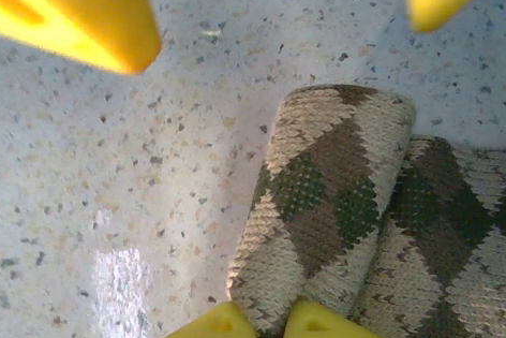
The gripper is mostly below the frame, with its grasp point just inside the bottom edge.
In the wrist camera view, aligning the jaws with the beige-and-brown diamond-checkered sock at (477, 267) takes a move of 5 cm right and 1 cm up.
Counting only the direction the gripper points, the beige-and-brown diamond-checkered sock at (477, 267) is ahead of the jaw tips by 1 cm.
